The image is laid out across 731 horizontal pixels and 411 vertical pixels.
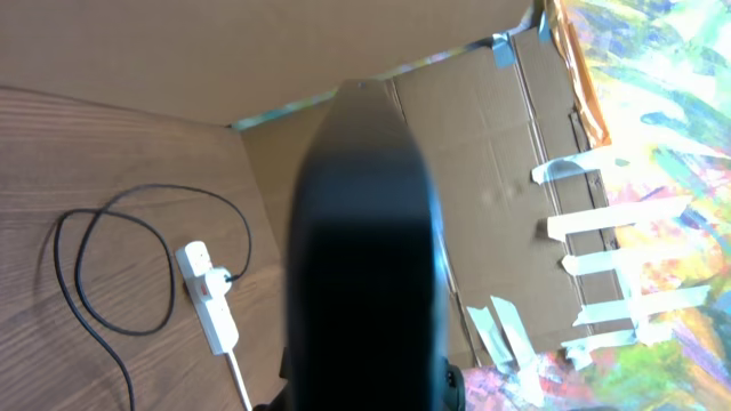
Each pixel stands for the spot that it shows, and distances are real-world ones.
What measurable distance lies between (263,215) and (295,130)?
0.813 feet

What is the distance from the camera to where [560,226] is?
0.939m

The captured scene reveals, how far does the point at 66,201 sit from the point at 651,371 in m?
1.300

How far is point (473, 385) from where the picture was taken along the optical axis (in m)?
0.062

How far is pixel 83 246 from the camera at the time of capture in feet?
1.601

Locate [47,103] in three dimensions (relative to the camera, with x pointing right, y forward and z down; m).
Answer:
(-0.435, 0.500, -0.140)

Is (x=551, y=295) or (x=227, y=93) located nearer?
(x=227, y=93)

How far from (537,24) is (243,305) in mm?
948

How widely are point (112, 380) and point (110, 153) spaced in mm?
333

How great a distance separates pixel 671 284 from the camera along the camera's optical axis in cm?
91.7

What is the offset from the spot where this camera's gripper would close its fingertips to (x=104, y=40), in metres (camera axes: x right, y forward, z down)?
(-0.307, 0.336, -0.228)

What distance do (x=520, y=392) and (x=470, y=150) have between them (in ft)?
2.209

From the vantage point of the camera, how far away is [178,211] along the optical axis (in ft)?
2.271

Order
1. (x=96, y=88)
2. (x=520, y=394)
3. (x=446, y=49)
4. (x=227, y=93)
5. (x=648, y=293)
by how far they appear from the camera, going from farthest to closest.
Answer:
(x=520, y=394)
(x=648, y=293)
(x=446, y=49)
(x=227, y=93)
(x=96, y=88)

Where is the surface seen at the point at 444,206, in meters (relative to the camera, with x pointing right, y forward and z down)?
(0.205, 0.973, 0.000)

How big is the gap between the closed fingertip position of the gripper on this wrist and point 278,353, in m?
0.028

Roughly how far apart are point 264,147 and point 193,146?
0.837ft

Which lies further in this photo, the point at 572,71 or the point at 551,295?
the point at 551,295

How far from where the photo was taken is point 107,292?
1.649 feet

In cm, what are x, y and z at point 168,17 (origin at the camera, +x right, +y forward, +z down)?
(-23.2, 43.1, -22.1)

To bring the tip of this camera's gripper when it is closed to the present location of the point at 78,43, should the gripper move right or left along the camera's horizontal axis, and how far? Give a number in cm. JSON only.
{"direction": "left", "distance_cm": 33.1}

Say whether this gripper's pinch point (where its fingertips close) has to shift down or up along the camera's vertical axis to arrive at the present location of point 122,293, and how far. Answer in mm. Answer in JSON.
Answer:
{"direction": "down", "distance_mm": 92}

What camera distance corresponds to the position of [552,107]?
909 millimetres

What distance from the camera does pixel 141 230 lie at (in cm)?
59.2

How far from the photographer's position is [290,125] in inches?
39.98

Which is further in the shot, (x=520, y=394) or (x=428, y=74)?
(x=520, y=394)

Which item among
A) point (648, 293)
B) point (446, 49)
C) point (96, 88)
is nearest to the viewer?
point (96, 88)
